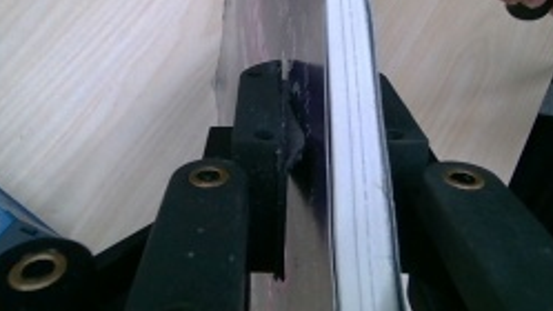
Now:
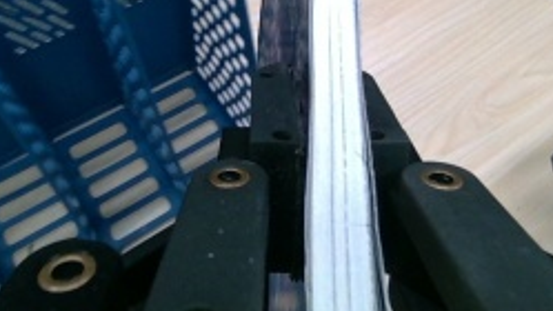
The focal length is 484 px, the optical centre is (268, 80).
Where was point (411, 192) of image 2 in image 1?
on the gripper
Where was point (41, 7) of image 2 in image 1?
out of view
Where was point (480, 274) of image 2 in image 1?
on the gripper
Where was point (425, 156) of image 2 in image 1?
[183, 47]
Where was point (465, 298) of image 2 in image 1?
on the gripper
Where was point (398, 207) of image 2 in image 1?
on the gripper
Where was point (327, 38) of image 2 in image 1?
moved
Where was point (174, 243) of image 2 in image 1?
on the gripper
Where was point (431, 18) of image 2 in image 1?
out of view
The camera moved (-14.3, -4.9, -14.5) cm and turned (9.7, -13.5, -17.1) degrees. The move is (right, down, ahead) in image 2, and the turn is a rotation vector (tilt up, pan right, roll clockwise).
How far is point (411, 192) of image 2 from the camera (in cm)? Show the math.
Same point in image 1: it moves with the camera, so can't triangulate
Depth by eye: about 7.1 cm
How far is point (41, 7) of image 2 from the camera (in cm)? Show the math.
Same point in image 1: out of view, so can't triangulate
Depth by eye: about 36.6 cm
